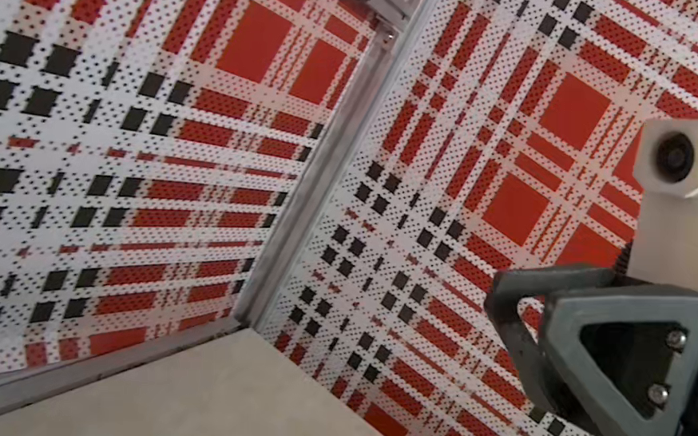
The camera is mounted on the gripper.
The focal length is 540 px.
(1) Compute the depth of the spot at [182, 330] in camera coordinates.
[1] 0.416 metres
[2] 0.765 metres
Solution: 2
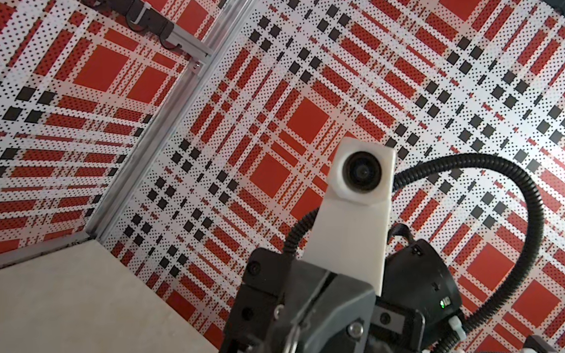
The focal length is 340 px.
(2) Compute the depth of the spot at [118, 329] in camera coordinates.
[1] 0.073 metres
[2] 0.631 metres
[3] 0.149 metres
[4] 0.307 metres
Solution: 2
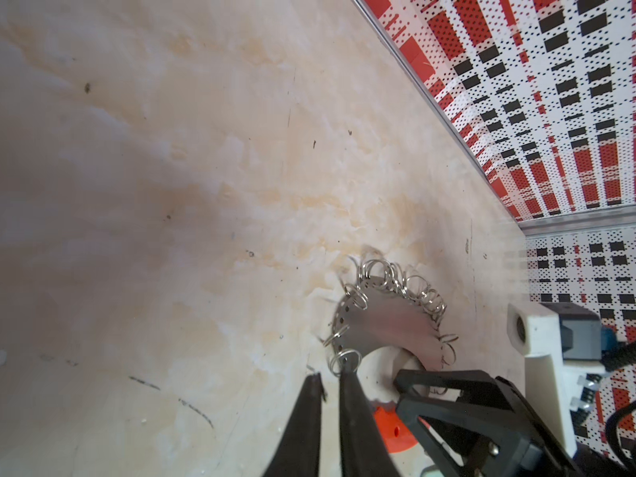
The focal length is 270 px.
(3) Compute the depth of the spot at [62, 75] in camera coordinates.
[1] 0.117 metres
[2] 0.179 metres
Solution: 1
